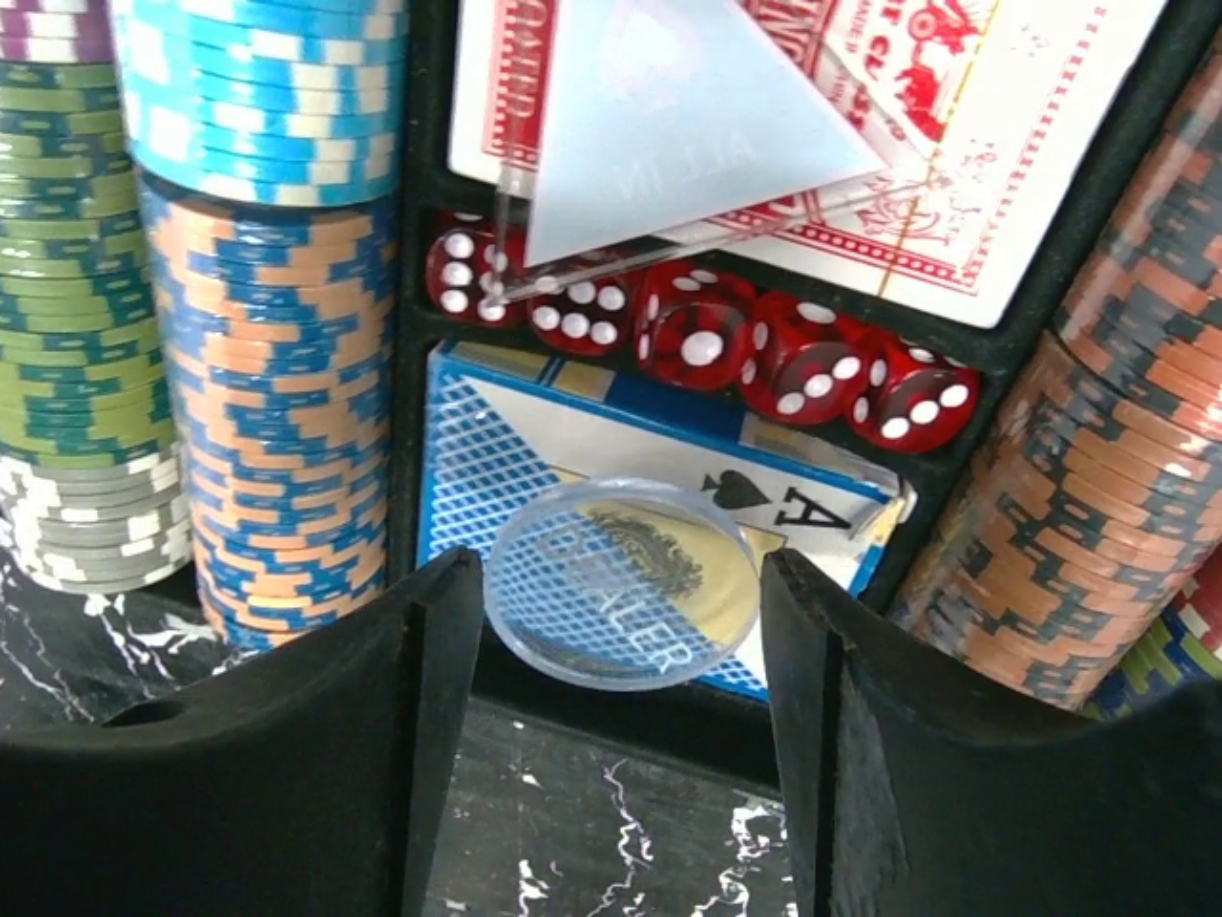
Query: how wide the red dice at column 695, row 304 is?
Result: 2.0 centimetres
Query: In this picture, how far from the camera is the red dice at column 695, row 304?
Result: 13.4 centimetres
